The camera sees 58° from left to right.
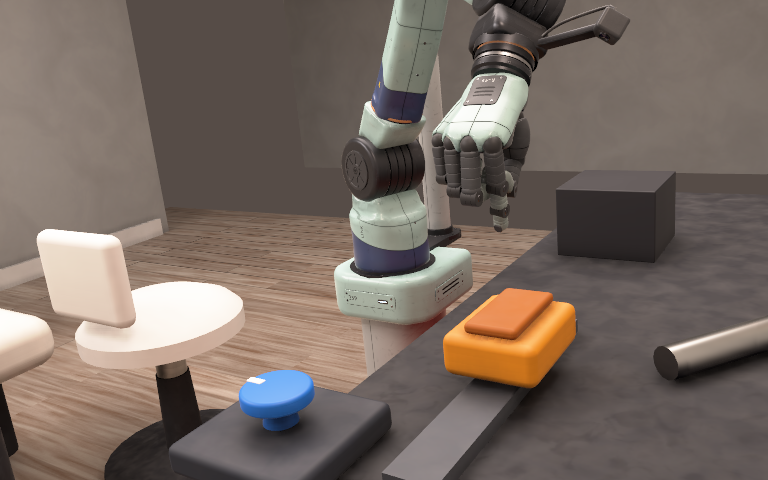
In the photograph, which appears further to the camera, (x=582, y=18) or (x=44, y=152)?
(x=582, y=18)

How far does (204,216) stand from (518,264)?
4770 millimetres

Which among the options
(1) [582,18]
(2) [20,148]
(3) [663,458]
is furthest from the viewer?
(1) [582,18]

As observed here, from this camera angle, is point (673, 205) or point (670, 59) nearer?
point (673, 205)

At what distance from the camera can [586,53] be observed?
5533 mm

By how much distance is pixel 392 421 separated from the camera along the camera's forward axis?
684mm

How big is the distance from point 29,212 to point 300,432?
4.244 m

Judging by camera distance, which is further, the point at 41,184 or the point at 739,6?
the point at 739,6

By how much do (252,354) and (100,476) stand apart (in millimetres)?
868

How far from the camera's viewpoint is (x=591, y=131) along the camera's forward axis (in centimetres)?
568.6

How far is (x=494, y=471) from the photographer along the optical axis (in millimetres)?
591

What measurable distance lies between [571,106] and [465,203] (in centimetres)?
538.0

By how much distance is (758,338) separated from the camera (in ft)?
2.374

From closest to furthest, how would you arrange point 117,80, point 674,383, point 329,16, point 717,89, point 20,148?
1. point 674,383
2. point 20,148
3. point 117,80
4. point 717,89
5. point 329,16

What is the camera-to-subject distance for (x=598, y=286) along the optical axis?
3.206 ft

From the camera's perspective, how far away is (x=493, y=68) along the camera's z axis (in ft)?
2.195

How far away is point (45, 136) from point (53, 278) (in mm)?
2850

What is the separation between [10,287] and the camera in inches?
165.14

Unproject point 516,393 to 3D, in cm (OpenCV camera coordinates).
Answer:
(13.0, 15.1, 68.6)

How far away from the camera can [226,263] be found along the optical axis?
424.0 cm

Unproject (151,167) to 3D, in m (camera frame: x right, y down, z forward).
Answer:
(-1.677, -0.523, 5.034)

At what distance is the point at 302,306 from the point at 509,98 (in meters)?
2.838

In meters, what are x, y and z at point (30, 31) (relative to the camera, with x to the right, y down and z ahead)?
(-2.138, -1.261, 4.222)
